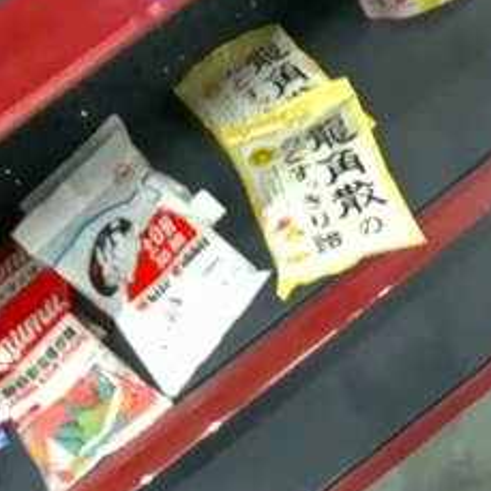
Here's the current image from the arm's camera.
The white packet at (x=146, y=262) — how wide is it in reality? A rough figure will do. 0.11 meters
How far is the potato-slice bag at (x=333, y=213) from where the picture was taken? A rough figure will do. 0.62 meters
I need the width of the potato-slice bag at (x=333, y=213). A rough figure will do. 0.12 meters
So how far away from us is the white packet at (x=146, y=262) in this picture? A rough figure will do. 0.64 meters
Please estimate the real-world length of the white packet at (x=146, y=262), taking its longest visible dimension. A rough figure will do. 0.21 meters
